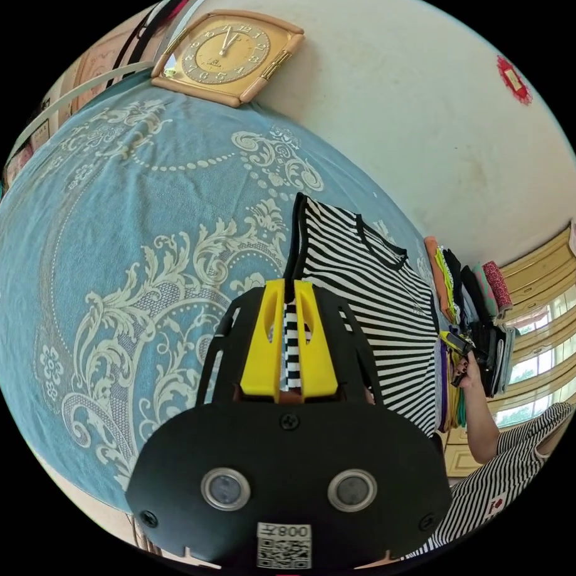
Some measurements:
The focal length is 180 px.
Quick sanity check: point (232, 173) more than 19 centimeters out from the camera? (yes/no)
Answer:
Yes
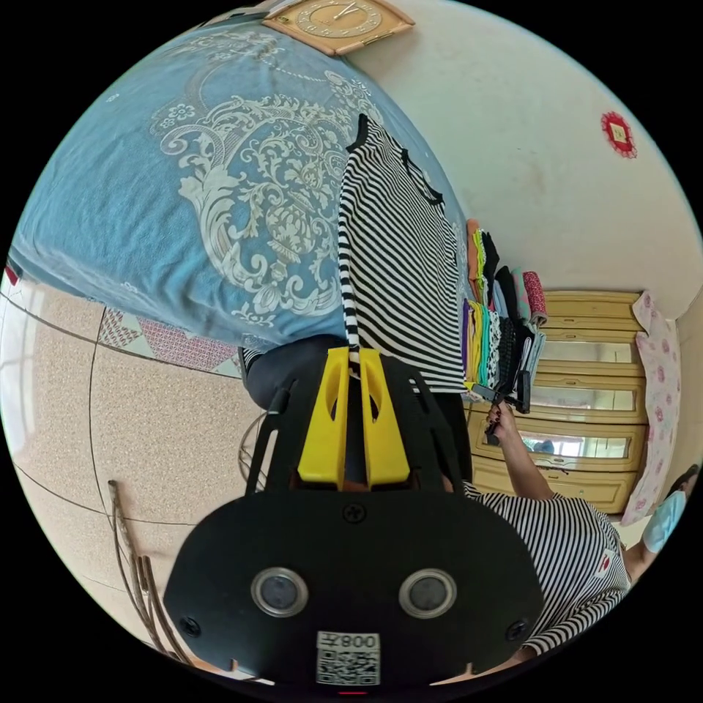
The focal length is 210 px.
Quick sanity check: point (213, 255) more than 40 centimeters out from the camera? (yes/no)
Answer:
No
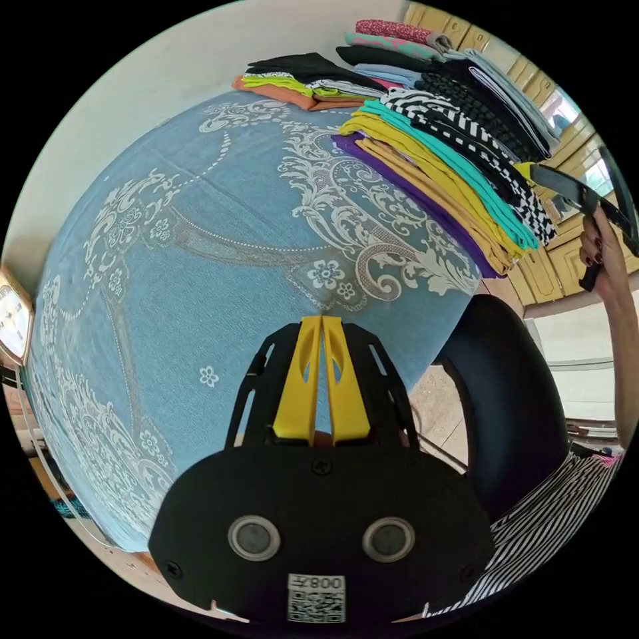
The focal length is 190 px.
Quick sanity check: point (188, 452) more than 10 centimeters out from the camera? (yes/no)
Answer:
Yes
